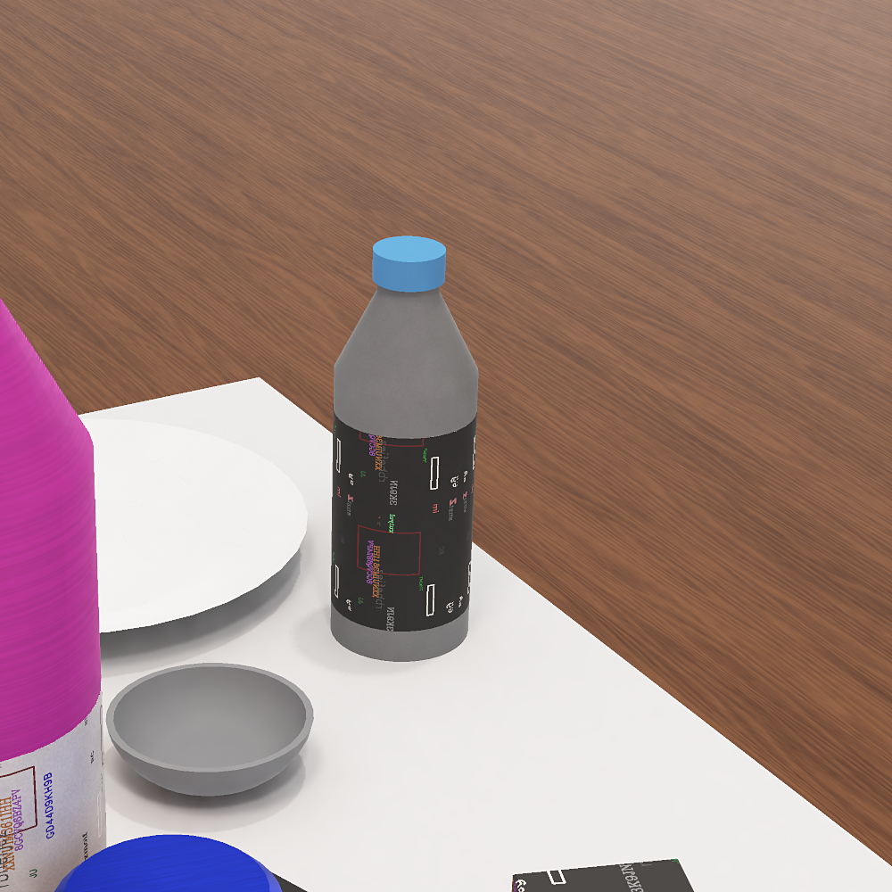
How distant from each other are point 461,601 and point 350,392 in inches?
4.39

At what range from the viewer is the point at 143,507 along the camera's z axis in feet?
3.841

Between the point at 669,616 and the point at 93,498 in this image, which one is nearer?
the point at 93,498

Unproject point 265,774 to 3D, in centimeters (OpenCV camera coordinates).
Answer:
(-6.9, 12.6, 94.2)

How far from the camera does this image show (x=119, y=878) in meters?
0.701

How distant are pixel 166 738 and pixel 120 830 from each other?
59mm

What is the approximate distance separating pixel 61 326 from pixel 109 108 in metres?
1.027

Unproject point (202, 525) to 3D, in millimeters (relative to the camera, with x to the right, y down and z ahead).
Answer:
(-114, 37, 1155)

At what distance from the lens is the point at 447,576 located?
104.7cm

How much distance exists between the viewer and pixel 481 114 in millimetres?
4493

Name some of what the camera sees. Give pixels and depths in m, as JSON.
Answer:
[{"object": "bowl", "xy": [210, 727], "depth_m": 0.995}]

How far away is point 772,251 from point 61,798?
128.95 inches

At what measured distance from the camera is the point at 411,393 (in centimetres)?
100.3

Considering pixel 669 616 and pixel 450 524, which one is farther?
pixel 669 616

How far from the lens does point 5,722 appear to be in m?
0.689

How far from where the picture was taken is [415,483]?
1020 millimetres

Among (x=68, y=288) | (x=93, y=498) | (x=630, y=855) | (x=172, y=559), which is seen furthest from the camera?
(x=68, y=288)

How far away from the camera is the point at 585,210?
404.8 cm
